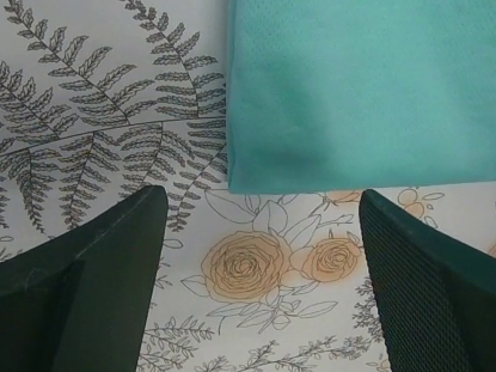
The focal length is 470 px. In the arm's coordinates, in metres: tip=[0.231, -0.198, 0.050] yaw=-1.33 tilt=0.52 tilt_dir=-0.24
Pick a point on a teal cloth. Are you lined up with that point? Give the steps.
Teal cloth: pixel (444, 10)
Spot straight below the gripper: (244, 170)
Gap right in the image ≈ 0.072 m
Gap up in the image ≈ 0.053 m
Image right, in the arm's axes = (cos(yaw), sin(yaw)) = (cos(-1.33), sin(-1.33)) = (0.238, -0.971)
Image up, in the arm's axes = (-sin(yaw), cos(yaw)) = (0.971, 0.238)
Move = gap right * image right + gap up * image up = 0.072 * (0.238, -0.971) + 0.053 * (0.971, 0.238) = (0.069, -0.057) m
Goal = tip + move = (0.231, -0.198) + (0.069, -0.057) = (0.300, -0.255) m
Distance to move = sqrt(0.069^2 + (-0.057)^2) = 0.089 m
Lined up (within 0.02 m)? 0.089 >= 0.02, so no
